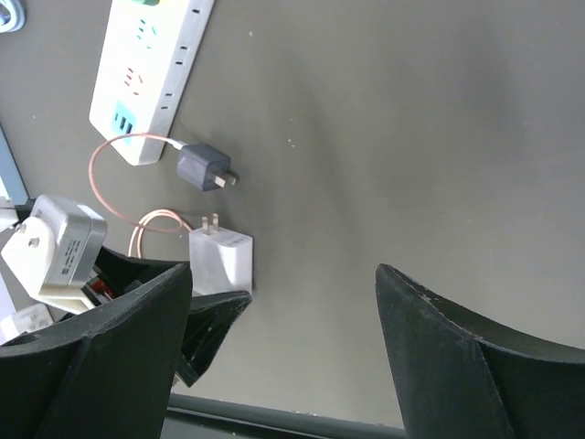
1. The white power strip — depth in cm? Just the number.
28.2
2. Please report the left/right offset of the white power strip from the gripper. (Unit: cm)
10.8 to the left
